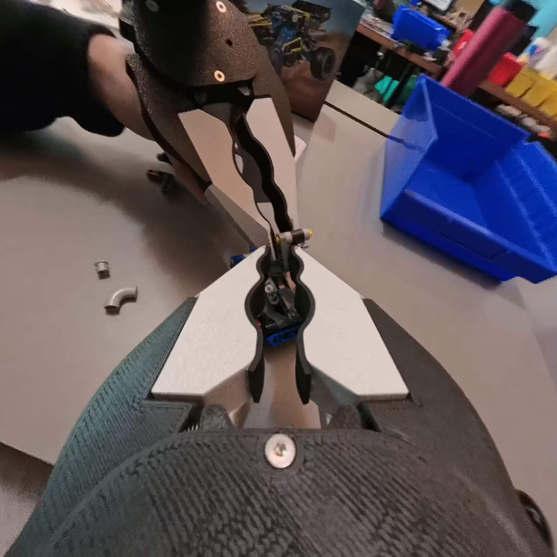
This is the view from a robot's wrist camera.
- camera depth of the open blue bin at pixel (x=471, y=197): 450 millimeters.
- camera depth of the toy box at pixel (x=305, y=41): 335 millimeters.
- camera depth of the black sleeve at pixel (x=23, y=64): 167 millimeters.
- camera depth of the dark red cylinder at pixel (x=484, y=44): 397 millimeters.
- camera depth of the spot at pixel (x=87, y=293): 162 millimeters.
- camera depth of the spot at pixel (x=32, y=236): 170 millimeters.
